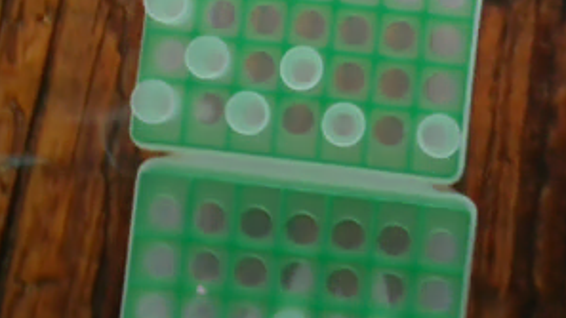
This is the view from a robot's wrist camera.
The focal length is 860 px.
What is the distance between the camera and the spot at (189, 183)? approx. 11.9 inches
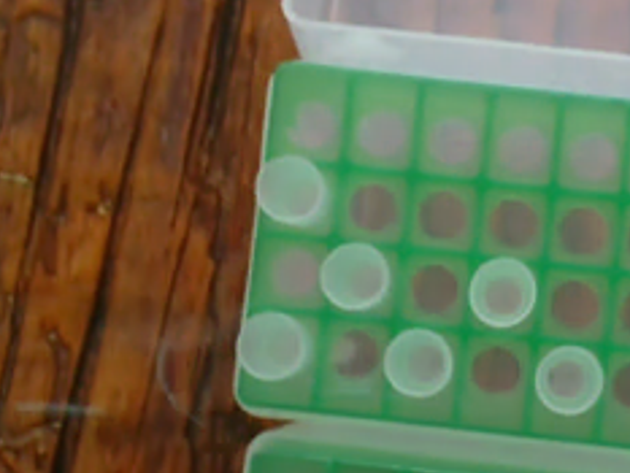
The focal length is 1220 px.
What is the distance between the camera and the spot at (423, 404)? approx. 10.6 inches
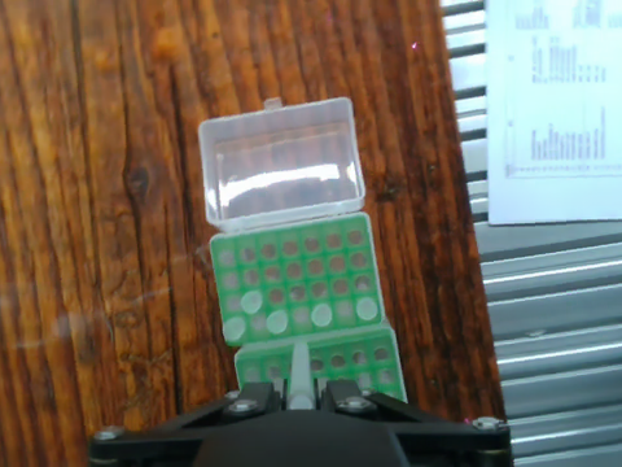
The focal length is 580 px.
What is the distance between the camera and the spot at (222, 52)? approx. 22.4 inches
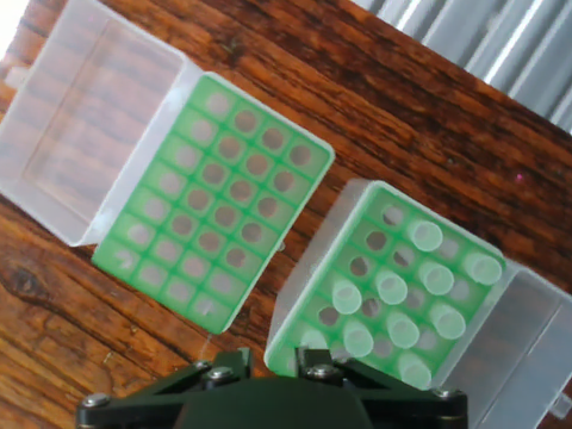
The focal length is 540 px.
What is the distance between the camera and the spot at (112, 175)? approx. 16.7 inches
